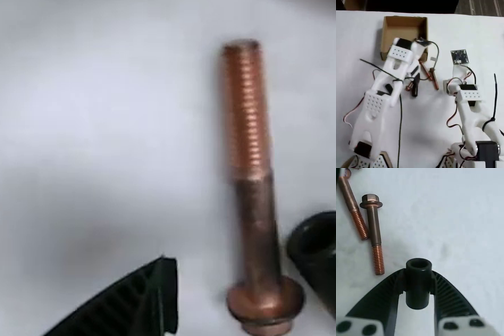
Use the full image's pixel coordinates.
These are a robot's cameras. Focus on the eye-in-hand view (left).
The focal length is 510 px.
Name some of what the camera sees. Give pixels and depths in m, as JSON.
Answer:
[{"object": "copper bolt", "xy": [247, 157], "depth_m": 0.119}]

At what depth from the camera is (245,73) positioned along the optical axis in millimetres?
112

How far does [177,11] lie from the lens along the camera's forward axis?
0.115m

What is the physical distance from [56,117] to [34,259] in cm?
4.2

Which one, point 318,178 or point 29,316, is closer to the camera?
point 318,178

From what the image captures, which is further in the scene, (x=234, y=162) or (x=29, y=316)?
(x=29, y=316)

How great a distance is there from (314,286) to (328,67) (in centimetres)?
5.6

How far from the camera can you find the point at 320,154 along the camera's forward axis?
0.414 ft

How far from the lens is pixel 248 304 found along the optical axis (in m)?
0.133

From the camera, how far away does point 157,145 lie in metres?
0.127

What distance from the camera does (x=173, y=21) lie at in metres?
0.115

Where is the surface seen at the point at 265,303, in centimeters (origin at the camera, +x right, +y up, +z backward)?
(2.5, -3.5, -13.0)

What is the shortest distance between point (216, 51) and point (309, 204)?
47 mm

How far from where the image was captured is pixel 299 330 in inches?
5.92

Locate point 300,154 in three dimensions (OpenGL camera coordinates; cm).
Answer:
(3.3, 0.4, -12.6)

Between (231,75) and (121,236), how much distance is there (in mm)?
53

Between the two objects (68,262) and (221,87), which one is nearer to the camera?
(221,87)

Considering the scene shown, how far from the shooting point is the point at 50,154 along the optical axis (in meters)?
0.129
